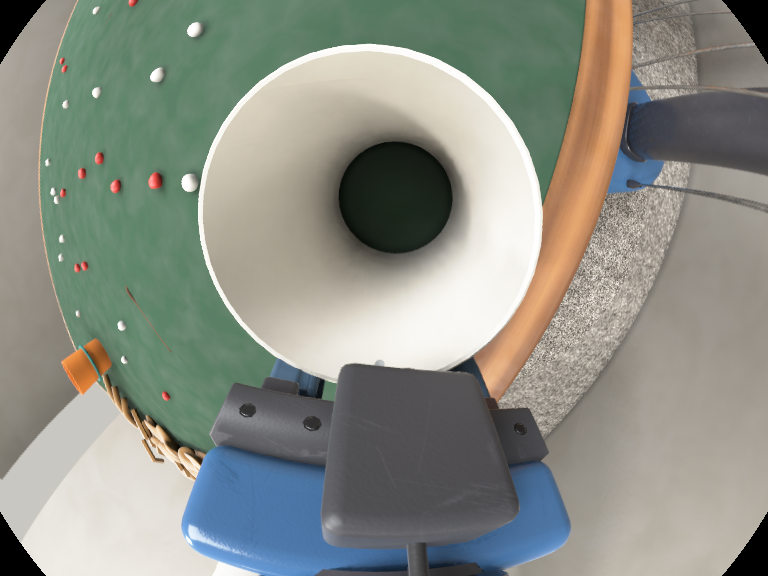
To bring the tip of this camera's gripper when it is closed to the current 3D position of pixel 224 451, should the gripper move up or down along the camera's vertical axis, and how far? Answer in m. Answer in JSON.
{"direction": "down", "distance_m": 0.023}

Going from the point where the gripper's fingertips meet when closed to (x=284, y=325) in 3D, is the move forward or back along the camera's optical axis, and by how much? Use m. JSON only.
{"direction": "back", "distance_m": 0.058}

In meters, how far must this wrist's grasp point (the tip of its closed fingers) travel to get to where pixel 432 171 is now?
0.107

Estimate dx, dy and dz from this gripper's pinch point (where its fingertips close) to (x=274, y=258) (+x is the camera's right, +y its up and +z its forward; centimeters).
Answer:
(-4.6, 2.8, -4.4)

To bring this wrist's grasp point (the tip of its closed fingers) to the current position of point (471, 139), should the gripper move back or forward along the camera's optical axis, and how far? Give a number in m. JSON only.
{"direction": "back", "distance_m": 0.077}

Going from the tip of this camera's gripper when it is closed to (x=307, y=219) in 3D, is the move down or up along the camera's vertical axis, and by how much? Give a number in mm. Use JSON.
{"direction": "up", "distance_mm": 54}

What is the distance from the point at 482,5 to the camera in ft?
0.368

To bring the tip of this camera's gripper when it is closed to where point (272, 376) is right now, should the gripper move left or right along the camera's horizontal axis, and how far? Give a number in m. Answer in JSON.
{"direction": "left", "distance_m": 0.035}

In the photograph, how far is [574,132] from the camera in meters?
0.150

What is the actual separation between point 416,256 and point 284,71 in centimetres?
14.9

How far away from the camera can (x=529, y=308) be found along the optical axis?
21.5cm

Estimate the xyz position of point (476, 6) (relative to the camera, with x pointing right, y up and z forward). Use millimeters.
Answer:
(71, 216, 114)

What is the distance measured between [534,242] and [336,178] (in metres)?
0.151

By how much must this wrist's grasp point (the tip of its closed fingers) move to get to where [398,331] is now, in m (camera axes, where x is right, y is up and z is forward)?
(0.009, -0.003, -0.046)

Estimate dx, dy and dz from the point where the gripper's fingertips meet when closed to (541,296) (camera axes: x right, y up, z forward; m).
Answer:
(0.143, 0.007, 0.051)

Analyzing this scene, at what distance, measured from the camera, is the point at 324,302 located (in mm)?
125

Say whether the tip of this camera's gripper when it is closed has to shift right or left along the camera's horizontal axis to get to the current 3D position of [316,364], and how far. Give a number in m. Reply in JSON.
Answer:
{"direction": "left", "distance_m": 0.021}

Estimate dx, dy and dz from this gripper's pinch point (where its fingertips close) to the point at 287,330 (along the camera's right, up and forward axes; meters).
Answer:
(-0.034, -0.002, -0.059)

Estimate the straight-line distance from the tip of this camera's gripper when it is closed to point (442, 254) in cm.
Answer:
5.2

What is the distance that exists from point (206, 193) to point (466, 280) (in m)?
0.103
